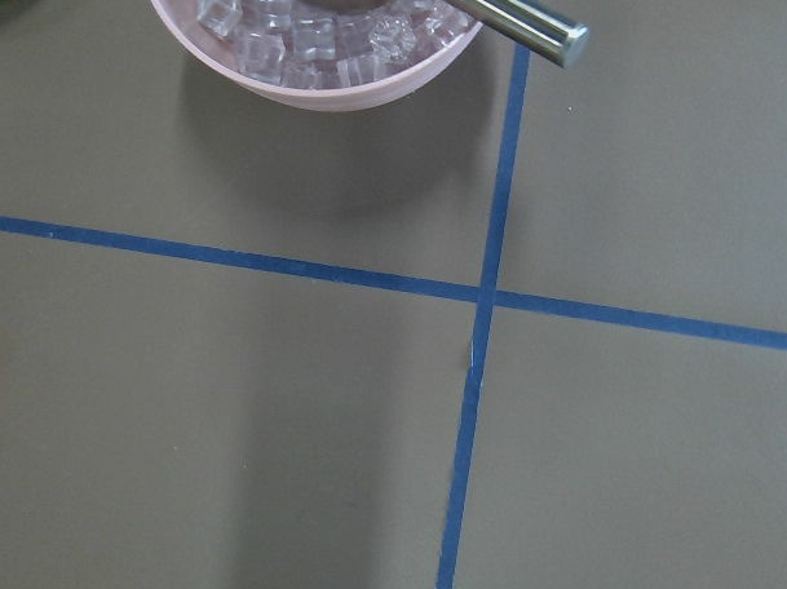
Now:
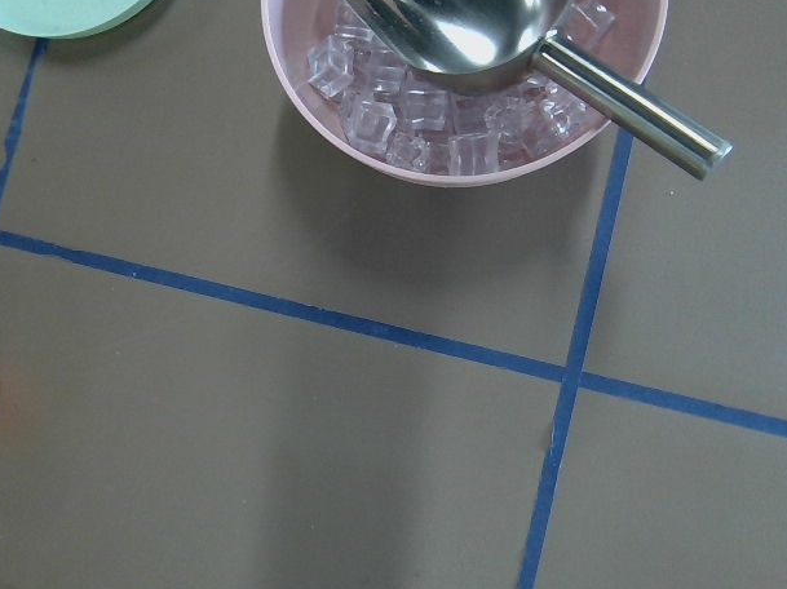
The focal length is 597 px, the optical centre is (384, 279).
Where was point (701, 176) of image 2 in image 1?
[560, 62]
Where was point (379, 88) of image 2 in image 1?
[271, 24]
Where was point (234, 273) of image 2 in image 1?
[149, 224]
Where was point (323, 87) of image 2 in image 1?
[216, 27]
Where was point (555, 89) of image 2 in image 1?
[435, 7]
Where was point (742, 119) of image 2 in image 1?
[634, 31]
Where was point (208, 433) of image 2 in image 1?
[135, 384]
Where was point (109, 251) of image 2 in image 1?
[25, 214]
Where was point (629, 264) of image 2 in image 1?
[535, 181]
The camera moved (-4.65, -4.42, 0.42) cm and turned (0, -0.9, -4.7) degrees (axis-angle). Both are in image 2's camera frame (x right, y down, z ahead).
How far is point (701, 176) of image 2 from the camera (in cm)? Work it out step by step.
Match in image 1: (560, 62)
Lens distortion: small
Corrected for the turn = (560, 62) rotated by (0, 0.9, 4.7) degrees = (588, 77)
Shift in x = 588 − 701 = -113 px
Pixels from centre = 588 − 384 = 204 px
Depth = (focal length × move right − pixels from centre × move ahead) / shift = (597 × (-4.65) − 204 × 0.42) / (-113) = (-2776.05 − 85.68) / (-113) = -2861.73 / (-113) = 25.3 cm
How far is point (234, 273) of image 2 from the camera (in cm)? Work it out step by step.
Match in image 1: (149, 224)
Lens distortion: small
Corrected for the turn = (149, 224) rotated by (0, 0.9, 4.7) degrees = (165, 206)
Shift in x = 165 − 234 = -69 px
Pixels from centre = 165 − 384 = -219 px
Depth = (focal length × move right − pixels from centre × move ahead) / shift = (597 × (-4.65) − (-219) × 0.42) / (-69) = (-2776.05 − (-91.98)) / (-69) = -2684.07 / (-69) = 38.9 cm
